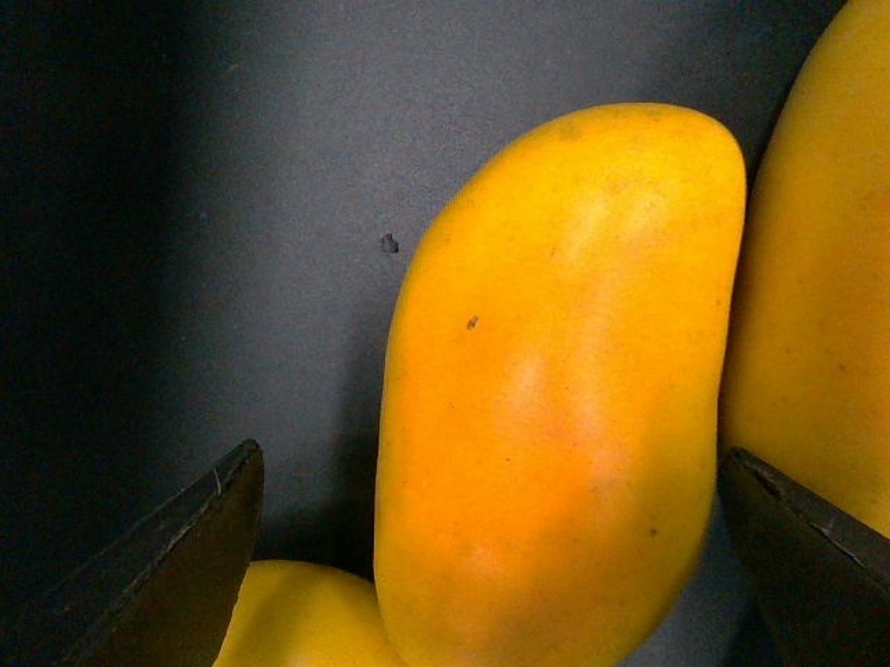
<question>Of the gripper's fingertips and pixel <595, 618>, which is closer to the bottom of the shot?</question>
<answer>pixel <595, 618></answer>
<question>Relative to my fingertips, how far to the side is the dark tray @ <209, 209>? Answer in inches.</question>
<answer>2.6 in left</answer>
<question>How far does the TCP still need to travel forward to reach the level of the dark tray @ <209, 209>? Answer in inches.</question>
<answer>2.4 in</answer>
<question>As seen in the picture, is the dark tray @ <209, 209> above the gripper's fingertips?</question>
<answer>yes</answer>
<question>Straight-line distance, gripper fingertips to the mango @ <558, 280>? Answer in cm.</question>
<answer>3.9 cm</answer>
